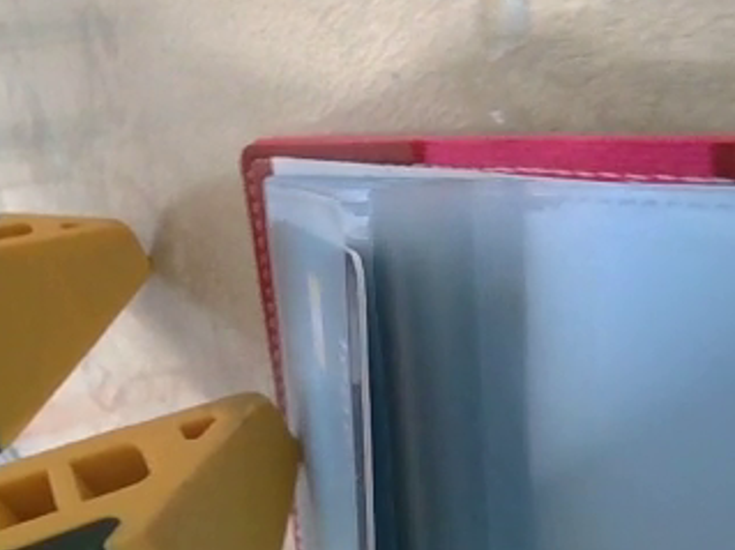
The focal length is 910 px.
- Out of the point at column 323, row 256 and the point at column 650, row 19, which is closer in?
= point at column 650, row 19
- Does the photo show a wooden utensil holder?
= no
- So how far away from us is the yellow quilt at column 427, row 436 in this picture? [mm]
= yellow quilt not visible
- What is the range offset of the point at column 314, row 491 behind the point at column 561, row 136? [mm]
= 53
